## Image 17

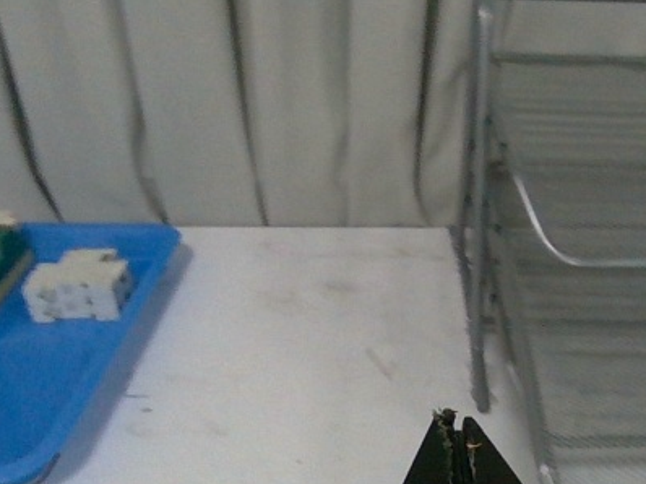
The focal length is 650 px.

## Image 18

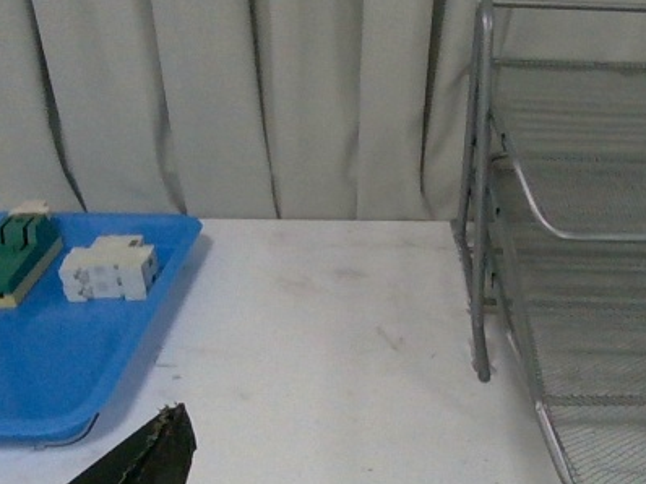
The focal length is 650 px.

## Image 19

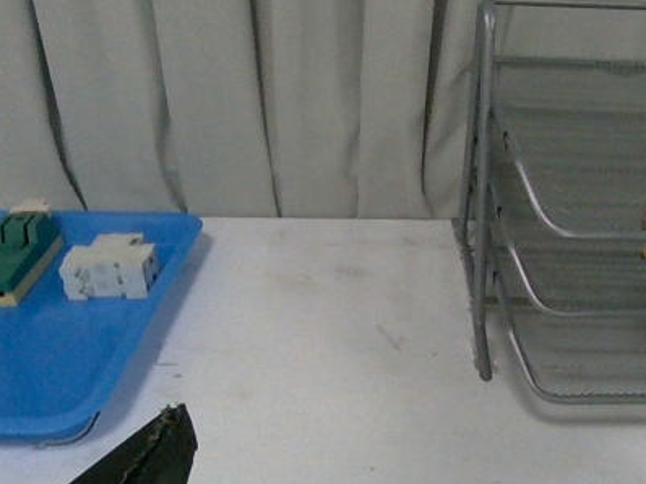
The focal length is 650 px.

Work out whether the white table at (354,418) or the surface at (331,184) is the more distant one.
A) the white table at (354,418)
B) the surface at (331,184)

B) the surface at (331,184)

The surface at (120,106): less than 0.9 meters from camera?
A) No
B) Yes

B) Yes

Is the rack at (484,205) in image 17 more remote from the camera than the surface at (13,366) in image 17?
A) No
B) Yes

A) No

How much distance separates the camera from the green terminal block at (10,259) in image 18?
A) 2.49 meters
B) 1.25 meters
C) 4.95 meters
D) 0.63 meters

D) 0.63 meters

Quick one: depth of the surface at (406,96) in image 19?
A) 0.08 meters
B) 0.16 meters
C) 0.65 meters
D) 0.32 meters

C) 0.65 meters

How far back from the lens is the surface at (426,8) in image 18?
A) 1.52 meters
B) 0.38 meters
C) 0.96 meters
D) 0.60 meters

D) 0.60 meters

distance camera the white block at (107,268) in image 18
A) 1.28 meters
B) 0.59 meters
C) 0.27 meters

B) 0.59 meters

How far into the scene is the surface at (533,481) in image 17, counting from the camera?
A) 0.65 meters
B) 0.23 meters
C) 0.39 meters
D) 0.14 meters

C) 0.39 meters

